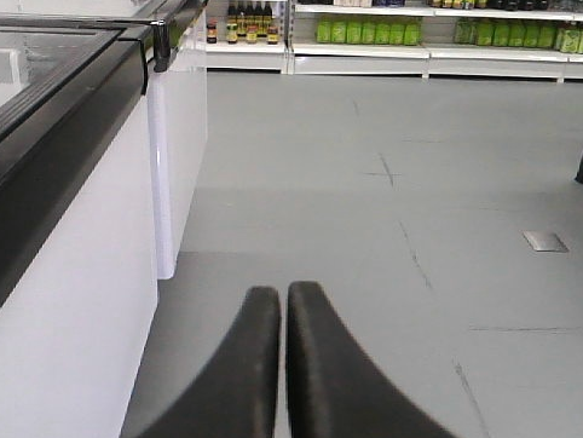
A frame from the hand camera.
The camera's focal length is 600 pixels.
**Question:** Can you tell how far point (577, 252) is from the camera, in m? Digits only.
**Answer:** 2.012

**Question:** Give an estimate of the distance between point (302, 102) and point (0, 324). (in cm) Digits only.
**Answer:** 297.4

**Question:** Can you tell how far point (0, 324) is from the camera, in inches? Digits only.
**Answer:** 17.1

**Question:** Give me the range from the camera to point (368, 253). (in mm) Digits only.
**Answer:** 1938

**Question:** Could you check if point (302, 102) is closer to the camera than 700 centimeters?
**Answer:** yes

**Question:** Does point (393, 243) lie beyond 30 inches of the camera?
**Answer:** yes

